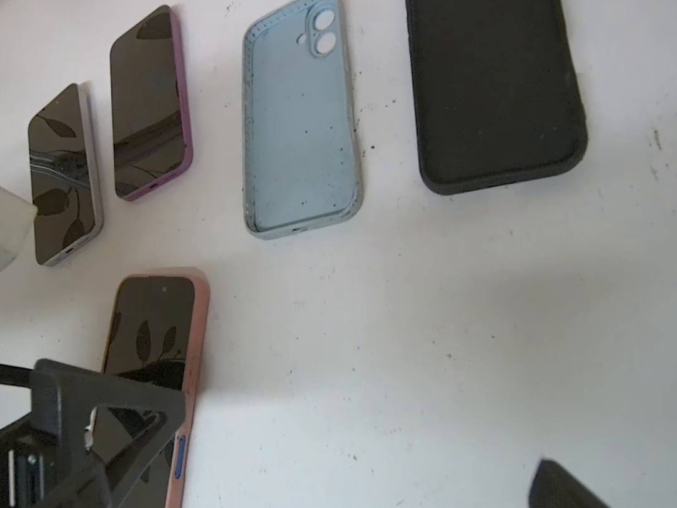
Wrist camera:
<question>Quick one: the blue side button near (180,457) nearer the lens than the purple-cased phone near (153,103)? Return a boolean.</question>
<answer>True</answer>
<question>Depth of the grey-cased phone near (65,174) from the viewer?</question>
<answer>34.1 centimeters.</answer>
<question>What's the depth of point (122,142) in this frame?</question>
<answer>32.1 centimeters.</answer>
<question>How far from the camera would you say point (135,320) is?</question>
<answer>27.0 centimeters.</answer>
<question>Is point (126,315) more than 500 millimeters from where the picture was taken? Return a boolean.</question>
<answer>False</answer>
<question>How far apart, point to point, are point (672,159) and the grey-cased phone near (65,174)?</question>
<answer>40.2 centimeters.</answer>
